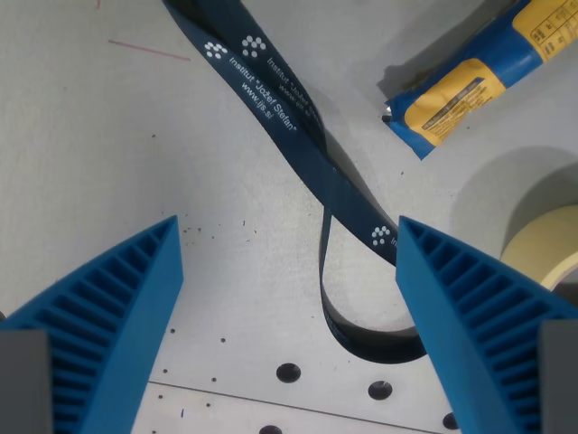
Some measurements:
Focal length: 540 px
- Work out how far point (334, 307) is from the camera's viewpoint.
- Approx. 0.377 m.
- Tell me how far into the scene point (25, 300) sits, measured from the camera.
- Approx. 0.373 m.
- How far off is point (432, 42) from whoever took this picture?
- Approx. 0.304 m.
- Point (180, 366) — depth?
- Approx. 0.397 m.
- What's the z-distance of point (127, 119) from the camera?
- Approx. 0.320 m.
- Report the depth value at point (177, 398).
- Approx. 0.409 m.
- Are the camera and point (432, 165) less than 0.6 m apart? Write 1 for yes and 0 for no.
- 1
